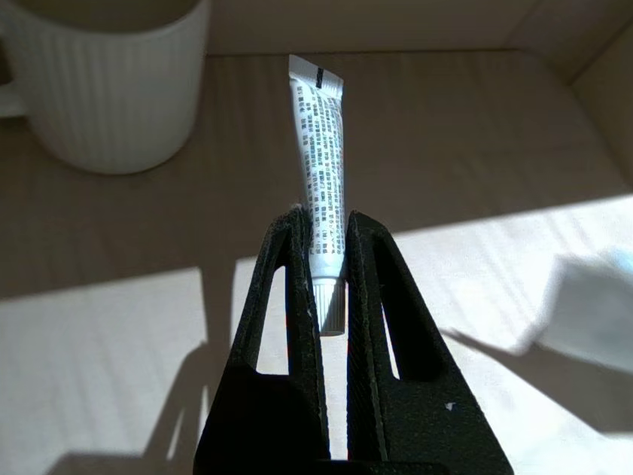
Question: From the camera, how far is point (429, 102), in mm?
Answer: The camera is 354 millimetres from point (429, 102).

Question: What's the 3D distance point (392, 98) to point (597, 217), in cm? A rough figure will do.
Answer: About 16 centimetres apart.

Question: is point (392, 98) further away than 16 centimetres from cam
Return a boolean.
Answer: True

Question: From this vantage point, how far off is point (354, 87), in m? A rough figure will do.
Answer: I'd say 0.34 metres.

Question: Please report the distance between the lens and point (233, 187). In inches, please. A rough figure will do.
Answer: Maybe 11 inches.

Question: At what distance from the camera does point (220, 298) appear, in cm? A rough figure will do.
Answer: Around 24 centimetres.

